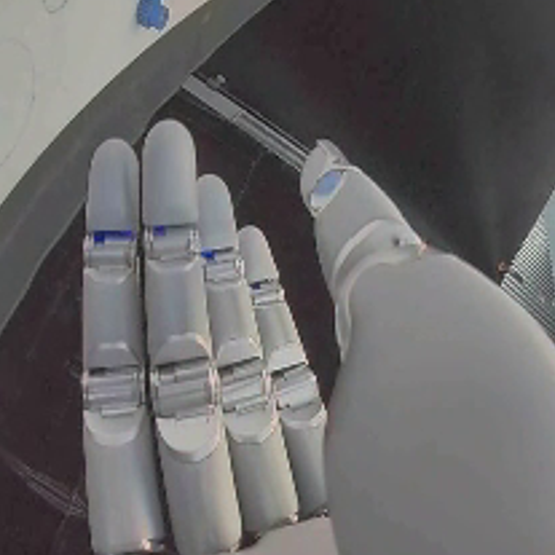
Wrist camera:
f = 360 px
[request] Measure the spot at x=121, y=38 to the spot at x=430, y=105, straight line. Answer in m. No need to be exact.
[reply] 1.08 m
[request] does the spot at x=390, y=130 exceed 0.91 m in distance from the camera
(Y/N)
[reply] Y
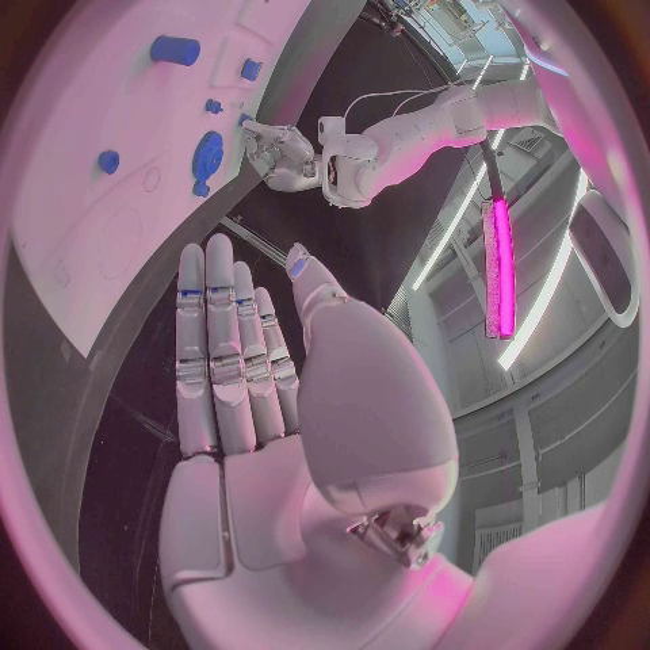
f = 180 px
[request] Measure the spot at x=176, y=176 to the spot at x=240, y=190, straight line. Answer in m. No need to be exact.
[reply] 0.30 m
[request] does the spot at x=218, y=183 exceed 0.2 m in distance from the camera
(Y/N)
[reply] Y
